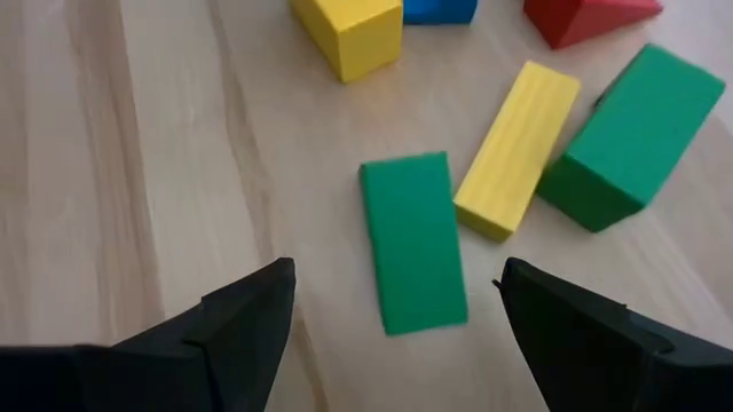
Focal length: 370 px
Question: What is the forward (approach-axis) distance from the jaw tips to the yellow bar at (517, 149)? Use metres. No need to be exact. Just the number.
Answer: 0.04

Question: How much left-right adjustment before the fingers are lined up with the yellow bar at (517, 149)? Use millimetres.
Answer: right: 44

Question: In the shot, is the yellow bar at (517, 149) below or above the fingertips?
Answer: Above.

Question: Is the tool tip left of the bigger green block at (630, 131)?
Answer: Yes.

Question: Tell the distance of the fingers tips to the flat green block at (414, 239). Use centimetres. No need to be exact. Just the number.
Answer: 2

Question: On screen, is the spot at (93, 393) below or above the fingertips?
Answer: Below.

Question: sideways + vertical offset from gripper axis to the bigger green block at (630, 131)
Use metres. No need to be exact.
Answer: right: 0.08; up: 0.04

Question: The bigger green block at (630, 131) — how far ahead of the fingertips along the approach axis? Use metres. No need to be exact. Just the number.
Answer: 0.03

